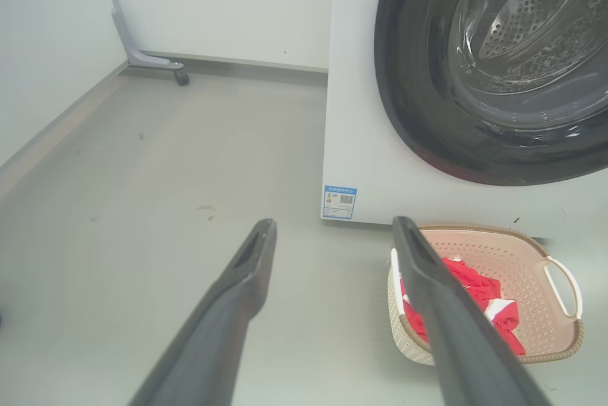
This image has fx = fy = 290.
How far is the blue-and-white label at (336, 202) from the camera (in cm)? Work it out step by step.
Real size: about 6.7 cm
Endpoints: (323, 201), (354, 204)
Apparent size = sqrt((354 - 323)^2 + (204 - 201)^2) = 31 px
Depth = focal length * real size / apparent size = 290 * 6.7 / 31 = 62.7 cm
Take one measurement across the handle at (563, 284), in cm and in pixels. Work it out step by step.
Real size: about 10.4 cm
Endpoints: (552, 257), (579, 319)
Apparent size = sqrt((579 - 552)^2 + (319 - 257)^2) = 68 px
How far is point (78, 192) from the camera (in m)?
0.725
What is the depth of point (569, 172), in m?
0.460
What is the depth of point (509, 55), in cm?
41.4
